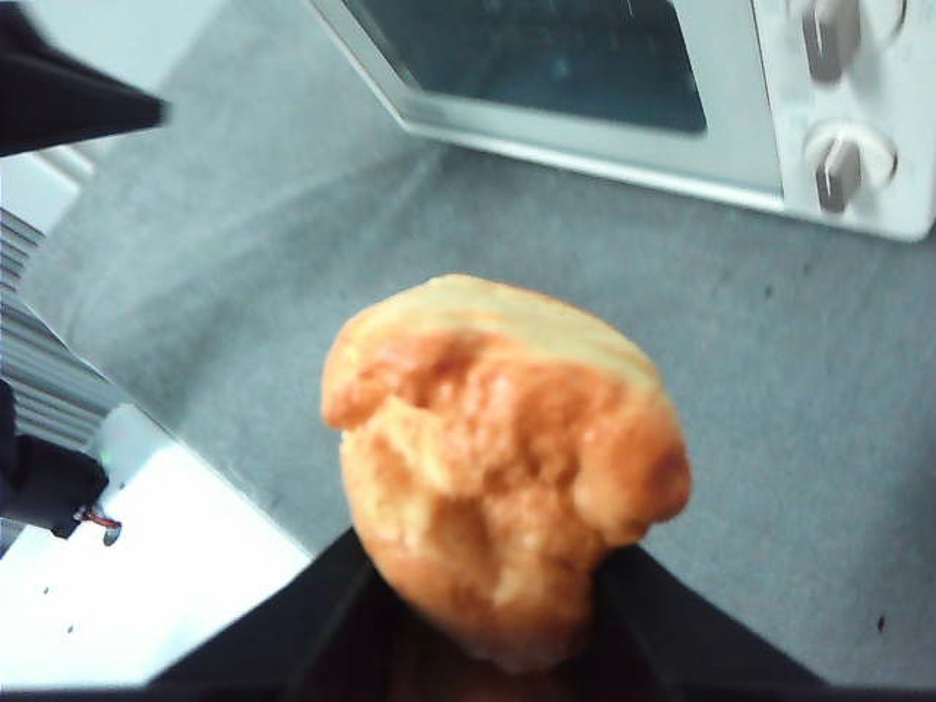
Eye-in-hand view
Edge to edge, the golden-brown bread spans 5 cm.
From the camera's viewpoint, the farther of the oven and the golden-brown bread is the oven.
